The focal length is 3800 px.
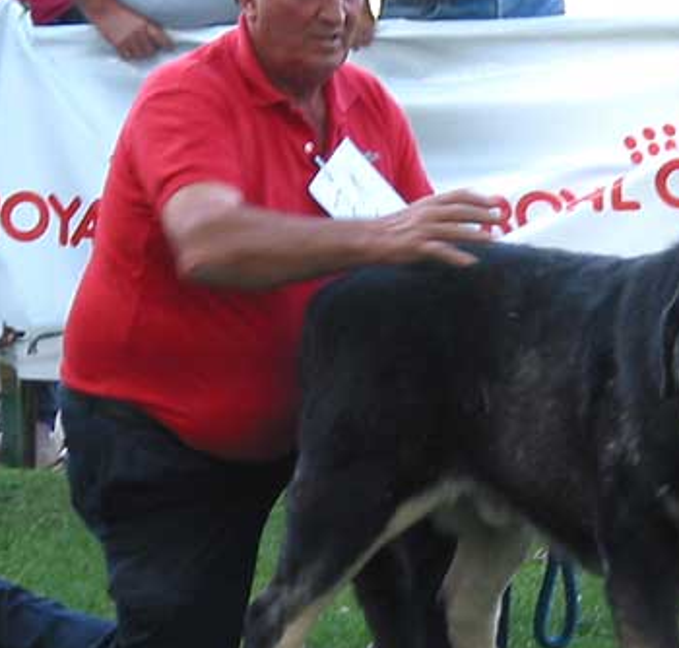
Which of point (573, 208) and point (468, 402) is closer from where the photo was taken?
point (468, 402)

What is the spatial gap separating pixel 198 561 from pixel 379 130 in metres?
1.08

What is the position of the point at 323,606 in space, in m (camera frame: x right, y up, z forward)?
(-0.04, -0.62, 8.32)

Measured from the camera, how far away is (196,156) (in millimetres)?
8132

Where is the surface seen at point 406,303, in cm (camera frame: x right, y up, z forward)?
(14, 4, 821)

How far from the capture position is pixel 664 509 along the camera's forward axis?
7549 mm

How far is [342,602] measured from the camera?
10568 millimetres

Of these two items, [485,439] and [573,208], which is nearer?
[485,439]

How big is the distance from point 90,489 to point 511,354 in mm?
1205

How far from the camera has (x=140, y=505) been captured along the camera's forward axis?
28.5ft

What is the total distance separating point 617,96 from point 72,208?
1.91 meters

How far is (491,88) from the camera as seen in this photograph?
12939 mm

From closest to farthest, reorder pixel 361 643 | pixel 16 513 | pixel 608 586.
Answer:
pixel 608 586 < pixel 361 643 < pixel 16 513

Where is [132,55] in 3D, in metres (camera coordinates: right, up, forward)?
(-0.69, 0.89, 12.64)

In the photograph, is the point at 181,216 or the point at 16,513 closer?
the point at 181,216

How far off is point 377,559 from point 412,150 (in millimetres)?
969

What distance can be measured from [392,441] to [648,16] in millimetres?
5005

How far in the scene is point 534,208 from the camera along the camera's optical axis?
12968mm

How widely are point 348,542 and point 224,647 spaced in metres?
0.60

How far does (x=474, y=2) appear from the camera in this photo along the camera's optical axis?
12657 millimetres

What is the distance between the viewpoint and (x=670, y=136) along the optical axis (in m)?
12.8

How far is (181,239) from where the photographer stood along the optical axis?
797 centimetres

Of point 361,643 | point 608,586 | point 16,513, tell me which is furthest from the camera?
point 16,513
